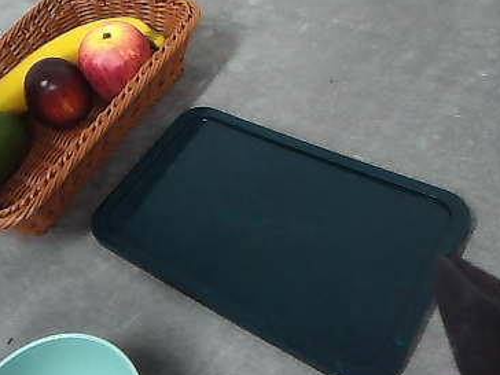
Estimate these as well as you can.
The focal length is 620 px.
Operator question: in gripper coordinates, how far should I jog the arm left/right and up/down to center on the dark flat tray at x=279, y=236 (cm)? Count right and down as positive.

[5.6, 18.1]

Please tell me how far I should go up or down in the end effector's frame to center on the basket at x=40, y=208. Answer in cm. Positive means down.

16.7

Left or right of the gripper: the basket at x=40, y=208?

left

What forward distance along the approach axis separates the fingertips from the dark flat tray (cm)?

31.1

